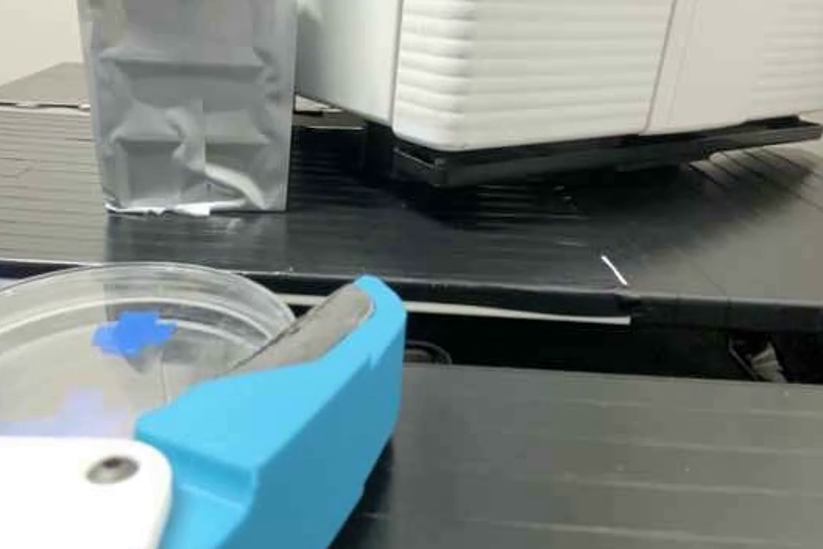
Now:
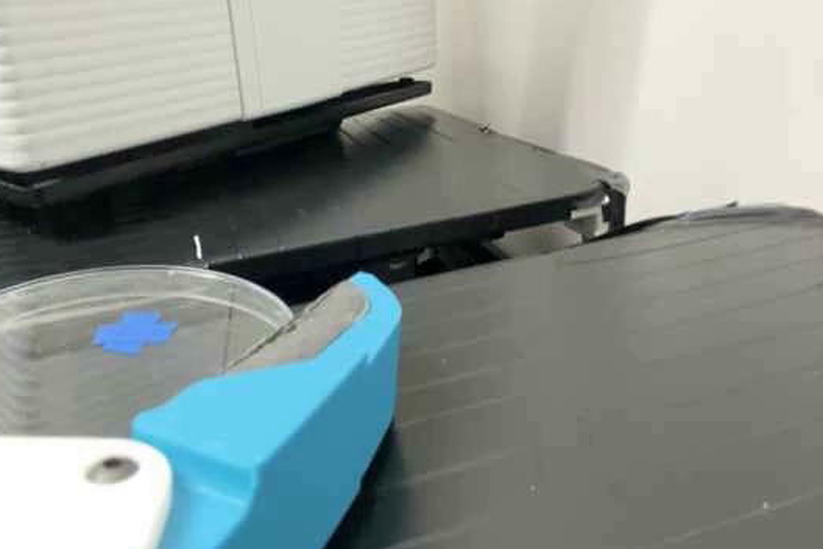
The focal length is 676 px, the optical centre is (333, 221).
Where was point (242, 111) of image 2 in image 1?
[646, 124]
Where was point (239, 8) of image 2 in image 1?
[683, 12]
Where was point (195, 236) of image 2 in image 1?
[603, 256]
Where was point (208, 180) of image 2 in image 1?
[574, 189]
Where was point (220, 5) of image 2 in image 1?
[666, 6]
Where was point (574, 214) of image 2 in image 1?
out of view
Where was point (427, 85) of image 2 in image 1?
[820, 128]
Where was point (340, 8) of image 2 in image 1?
[774, 28]
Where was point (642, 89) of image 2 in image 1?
out of view
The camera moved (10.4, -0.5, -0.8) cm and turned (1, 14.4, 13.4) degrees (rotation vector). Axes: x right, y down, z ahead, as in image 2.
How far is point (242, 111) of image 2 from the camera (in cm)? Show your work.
In image 1: (646, 124)
Lens distortion: small
Corrected for the turn = (646, 124) rotated by (-1, -14.4, -13.4) degrees = (432, 97)
Disparity in x = 432 - 242 = 190 px
Pixels from centre = 432 - 333 = 99 px
Depth = (focal length * move right - pixels from centre * move ahead) / disparity = (676 * 10.4 - 99 * (-0.8)) / 190 = (7030.4 - (-79.2)) / 190 = 7109.6 / 190 = 37.4 cm
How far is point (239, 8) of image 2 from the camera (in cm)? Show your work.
In image 1: (683, 12)
Lens distortion: small
Corrected for the turn = (683, 12) rotated by (-1, -14.4, -13.4) degrees = (439, -9)
Disparity in x = 439 - 239 = 200 px
Pixels from centre = 439 - 333 = 106 px
Depth = (focal length * move right - pixels from centre * move ahead) / disparity = (676 * 10.4 - 106 * (-0.8)) / 200 = (7030.4 - (-84.8)) / 200 = 7115.2 / 200 = 35.6 cm
